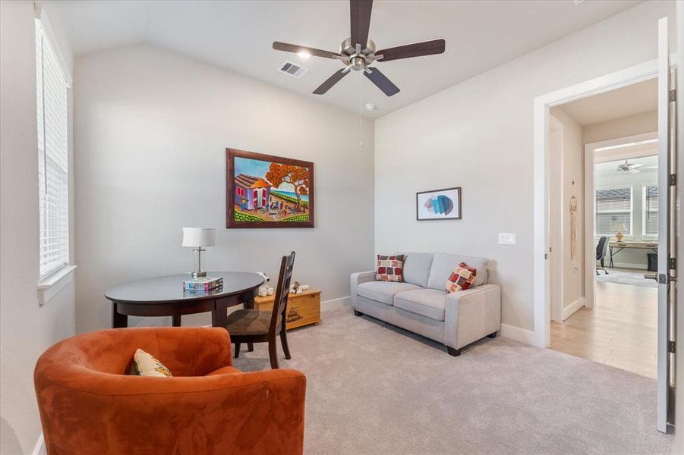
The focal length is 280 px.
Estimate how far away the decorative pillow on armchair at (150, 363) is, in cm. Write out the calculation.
Edges: (130, 368), (173, 376)
True size ≈ 17.1 cm
Size in pixels = √((173 − 130)² + (376 − 368)²) = 44 px
Depth = focal length × true size ÷ size in pixels = 280 × 17.1 ÷ 44 = 108.8 cm
